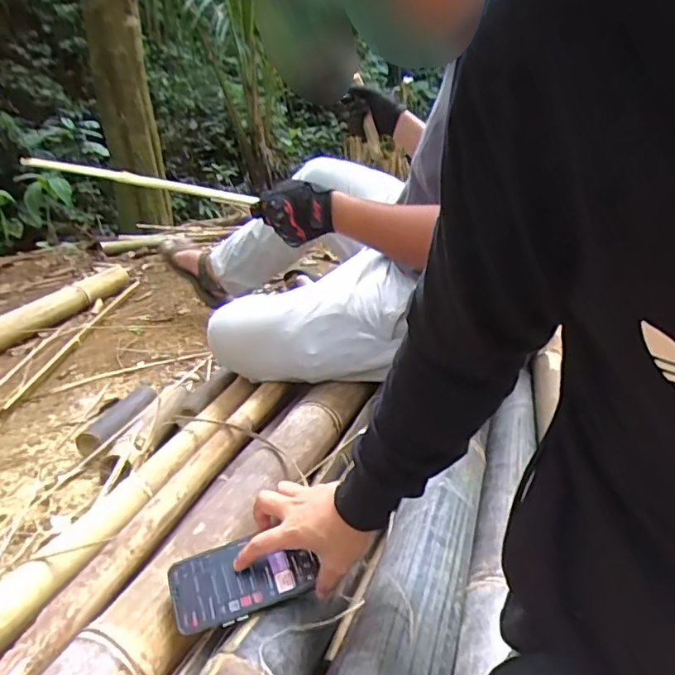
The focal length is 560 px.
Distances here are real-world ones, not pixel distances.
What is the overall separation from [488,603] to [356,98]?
1190 millimetres

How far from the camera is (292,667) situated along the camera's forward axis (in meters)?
0.511

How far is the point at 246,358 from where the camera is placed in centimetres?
101.5

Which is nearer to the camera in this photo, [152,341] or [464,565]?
[464,565]

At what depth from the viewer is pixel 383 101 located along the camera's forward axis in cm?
127.9

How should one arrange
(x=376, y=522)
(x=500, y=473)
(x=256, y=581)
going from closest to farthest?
(x=376, y=522) → (x=256, y=581) → (x=500, y=473)

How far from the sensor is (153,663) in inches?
20.85

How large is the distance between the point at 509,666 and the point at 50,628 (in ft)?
1.504

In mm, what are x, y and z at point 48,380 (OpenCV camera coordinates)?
(-716, 108, 1387)

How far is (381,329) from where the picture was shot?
38.83 inches

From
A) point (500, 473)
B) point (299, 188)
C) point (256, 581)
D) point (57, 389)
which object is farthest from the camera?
point (57, 389)

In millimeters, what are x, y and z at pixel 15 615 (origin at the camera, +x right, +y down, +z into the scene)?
(-346, 298, 602)

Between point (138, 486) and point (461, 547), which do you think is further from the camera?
point (138, 486)

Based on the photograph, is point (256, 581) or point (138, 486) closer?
point (256, 581)

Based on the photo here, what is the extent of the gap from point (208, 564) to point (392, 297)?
577mm

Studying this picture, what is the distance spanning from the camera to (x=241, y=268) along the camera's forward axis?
154.2 cm

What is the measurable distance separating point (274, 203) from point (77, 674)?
0.664 m

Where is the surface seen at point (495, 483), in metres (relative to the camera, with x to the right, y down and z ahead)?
(0.216, 0.199, 0.763)

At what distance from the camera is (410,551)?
586 millimetres

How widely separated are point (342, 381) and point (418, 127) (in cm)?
70.5

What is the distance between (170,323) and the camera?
172.0cm

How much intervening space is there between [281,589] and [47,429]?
2.622ft

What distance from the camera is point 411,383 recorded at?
415 millimetres
